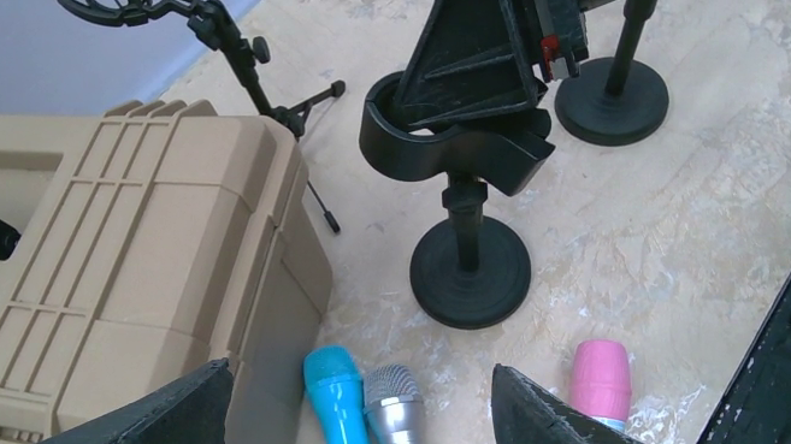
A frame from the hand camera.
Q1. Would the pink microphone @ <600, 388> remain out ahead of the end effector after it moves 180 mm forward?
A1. Nope

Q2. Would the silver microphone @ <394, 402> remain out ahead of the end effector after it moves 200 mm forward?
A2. Nope

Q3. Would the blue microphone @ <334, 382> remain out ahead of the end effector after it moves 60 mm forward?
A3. Yep

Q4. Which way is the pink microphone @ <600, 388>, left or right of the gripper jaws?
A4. Right

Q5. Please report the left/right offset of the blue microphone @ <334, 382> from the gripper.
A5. Left: 36 mm

